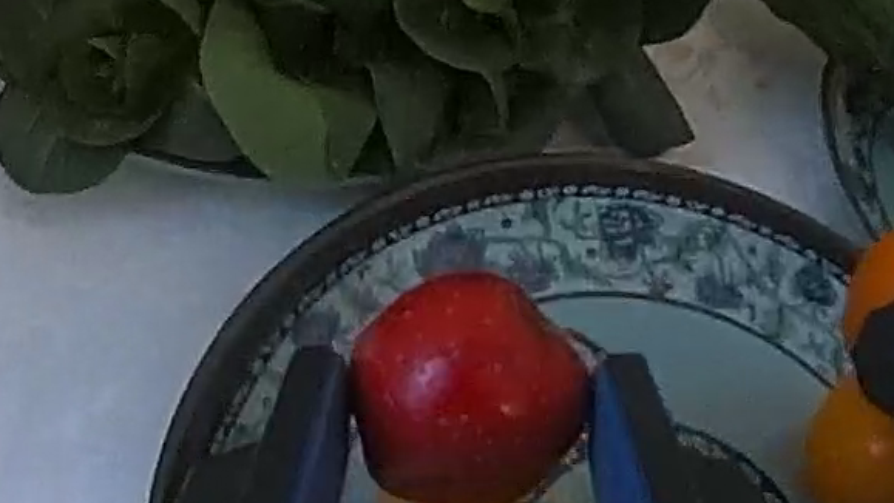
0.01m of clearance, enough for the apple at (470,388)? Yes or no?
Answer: no
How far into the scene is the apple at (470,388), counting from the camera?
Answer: I'd say 4.3in.
